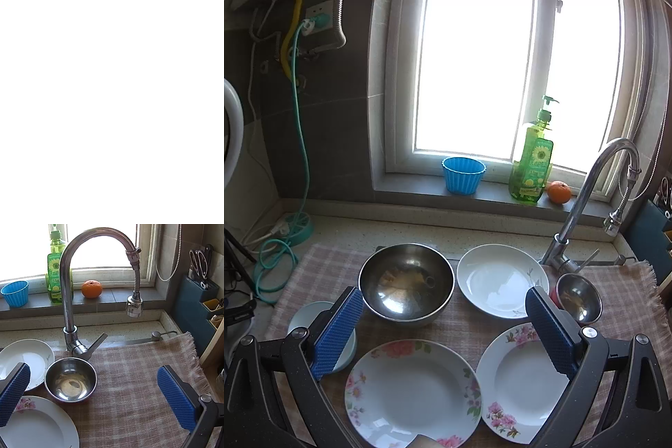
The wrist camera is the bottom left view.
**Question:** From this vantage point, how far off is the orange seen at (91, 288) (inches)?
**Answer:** About 20.6 in

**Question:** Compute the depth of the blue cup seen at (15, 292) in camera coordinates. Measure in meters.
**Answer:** About 0.477 m

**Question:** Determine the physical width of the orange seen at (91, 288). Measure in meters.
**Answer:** About 0.073 m

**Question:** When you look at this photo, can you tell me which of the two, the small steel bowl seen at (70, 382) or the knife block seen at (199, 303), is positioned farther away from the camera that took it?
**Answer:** The knife block

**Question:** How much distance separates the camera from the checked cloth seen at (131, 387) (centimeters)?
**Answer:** About 33.7 cm

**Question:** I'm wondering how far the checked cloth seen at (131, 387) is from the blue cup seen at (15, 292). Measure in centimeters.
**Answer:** About 46.4 cm

